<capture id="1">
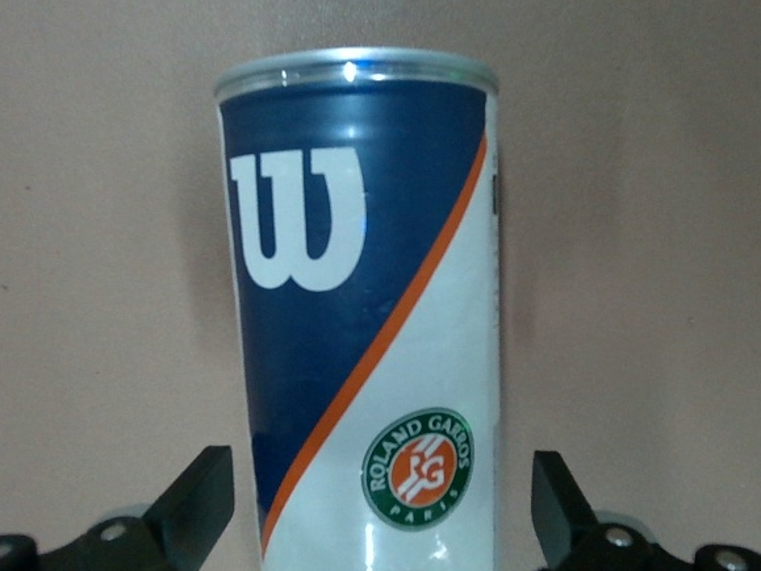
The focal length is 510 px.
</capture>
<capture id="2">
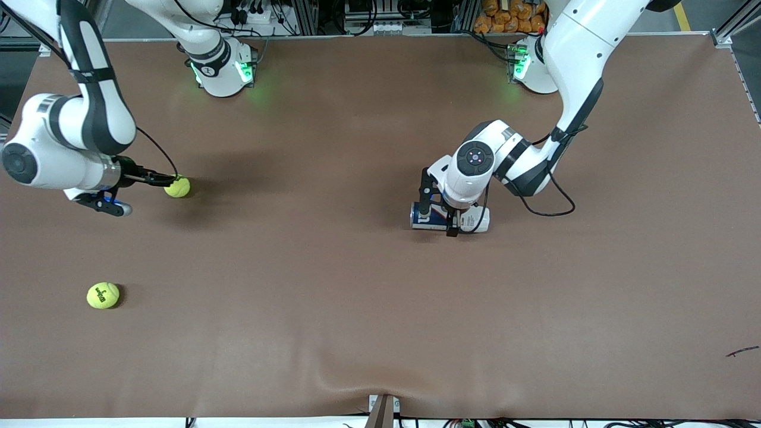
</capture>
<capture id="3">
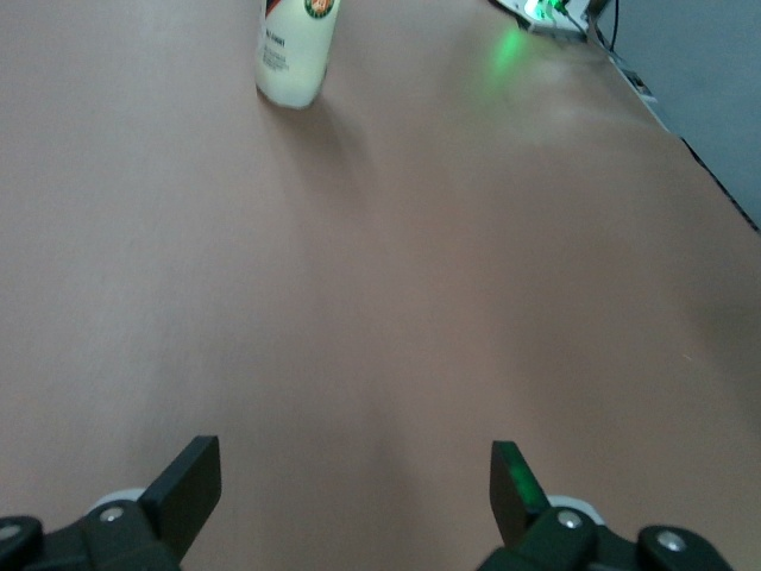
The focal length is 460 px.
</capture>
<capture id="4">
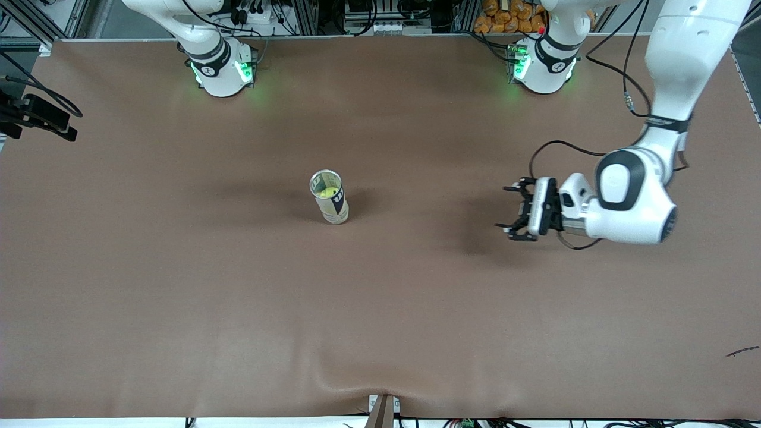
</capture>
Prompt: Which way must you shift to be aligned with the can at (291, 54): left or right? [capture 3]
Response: Left.

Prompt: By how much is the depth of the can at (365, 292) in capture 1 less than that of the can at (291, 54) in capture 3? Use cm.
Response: 33.1cm.

